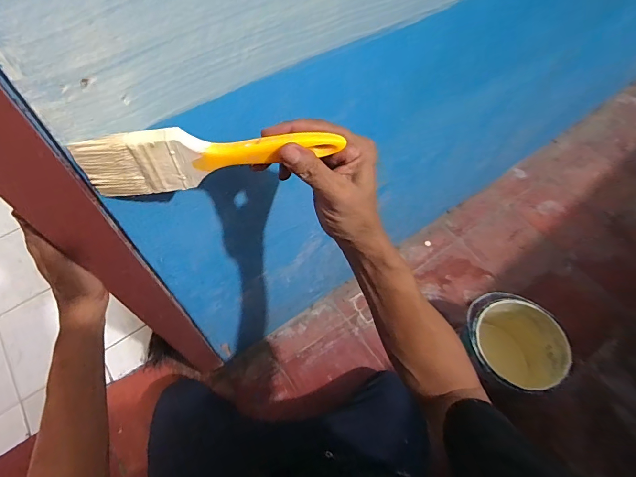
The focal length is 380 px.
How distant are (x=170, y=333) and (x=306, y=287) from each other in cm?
32.6

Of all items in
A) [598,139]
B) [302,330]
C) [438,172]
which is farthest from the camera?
[598,139]

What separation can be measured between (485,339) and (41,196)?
945 millimetres

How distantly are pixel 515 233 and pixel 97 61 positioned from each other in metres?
1.13

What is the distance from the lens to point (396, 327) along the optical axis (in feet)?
1.35

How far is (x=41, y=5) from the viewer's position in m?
0.20

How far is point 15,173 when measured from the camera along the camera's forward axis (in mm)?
259

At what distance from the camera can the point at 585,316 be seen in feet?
3.55

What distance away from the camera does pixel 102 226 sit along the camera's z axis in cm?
34.8

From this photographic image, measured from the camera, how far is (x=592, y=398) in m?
0.94

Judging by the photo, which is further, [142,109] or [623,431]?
[623,431]

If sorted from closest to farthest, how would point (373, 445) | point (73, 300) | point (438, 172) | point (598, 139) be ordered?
point (73, 300) < point (373, 445) < point (438, 172) < point (598, 139)

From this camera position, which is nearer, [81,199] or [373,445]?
[81,199]

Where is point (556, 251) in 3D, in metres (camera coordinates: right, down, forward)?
(0.674, 0.038, 1.127)

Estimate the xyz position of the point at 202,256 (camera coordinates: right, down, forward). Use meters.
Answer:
(-0.155, 0.024, 0.490)

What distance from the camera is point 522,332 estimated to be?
2.909 ft

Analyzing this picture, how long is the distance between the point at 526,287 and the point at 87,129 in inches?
45.15

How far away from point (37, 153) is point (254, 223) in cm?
28.6

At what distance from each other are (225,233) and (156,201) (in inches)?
5.01

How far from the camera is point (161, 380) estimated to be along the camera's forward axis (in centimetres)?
87.1

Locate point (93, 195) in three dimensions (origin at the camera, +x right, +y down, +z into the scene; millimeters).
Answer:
(-196, -38, 314)

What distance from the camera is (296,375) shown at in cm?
89.2
